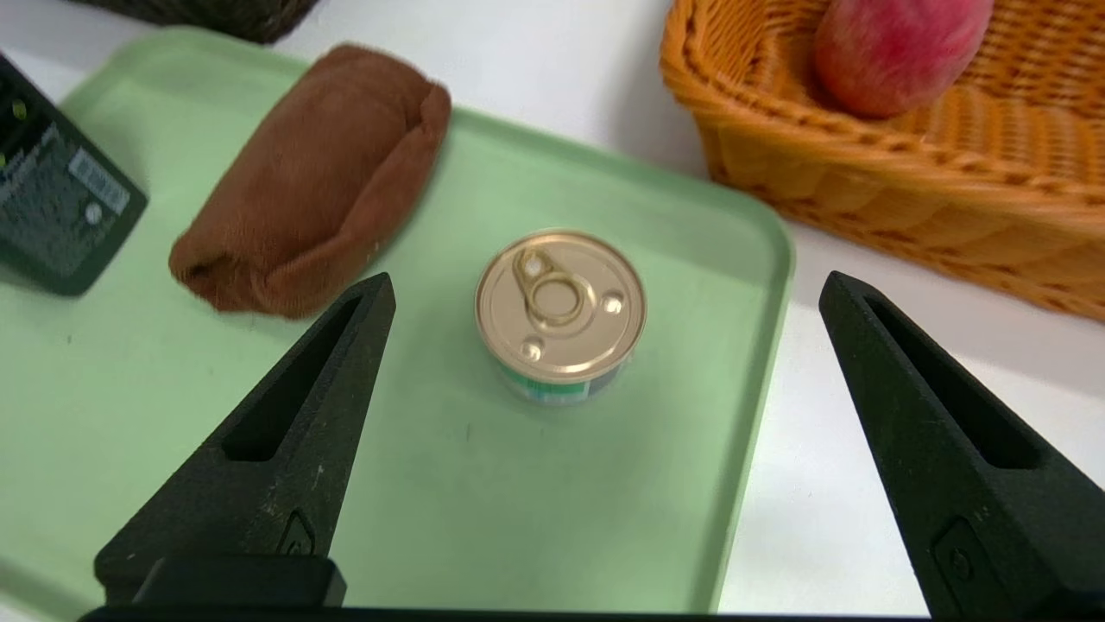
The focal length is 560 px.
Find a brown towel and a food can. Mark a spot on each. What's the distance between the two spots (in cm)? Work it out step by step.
Brown towel: pixel (312, 199), depth ≈ 21.2 cm
Food can: pixel (558, 292), depth ≈ 22.1 cm
Offset in the image plane ≈ 9.9 cm
Depth offset = 22.1 - 21.2 = 0.9 cm
Straight-line distance = √(offset in the image plane² + depth offset²) = √(9.9² + 0.9²) = 9.9 cm
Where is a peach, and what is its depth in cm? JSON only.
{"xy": [895, 46], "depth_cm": 25.1}
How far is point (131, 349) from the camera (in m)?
0.244
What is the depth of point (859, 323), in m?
0.102
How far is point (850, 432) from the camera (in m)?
0.236
